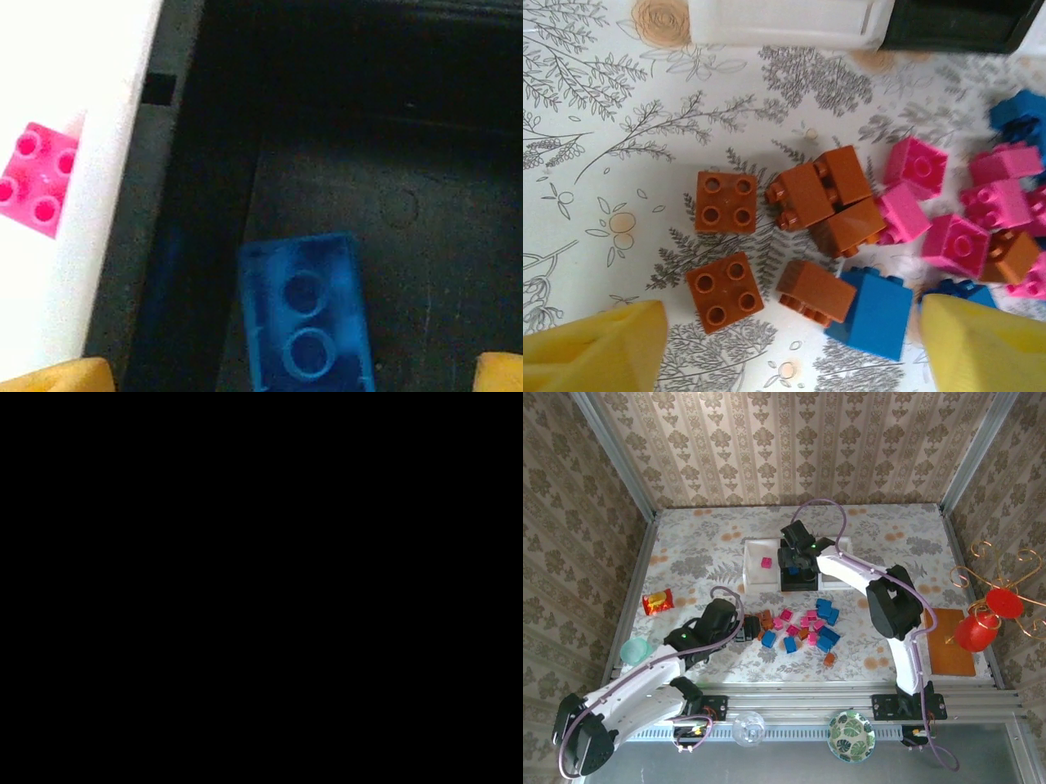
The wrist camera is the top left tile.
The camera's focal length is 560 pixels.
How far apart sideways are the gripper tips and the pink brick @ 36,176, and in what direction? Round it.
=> 8 centimetres left
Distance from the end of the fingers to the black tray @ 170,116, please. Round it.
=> 6 centimetres
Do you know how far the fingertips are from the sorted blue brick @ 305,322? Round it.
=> 6 centimetres
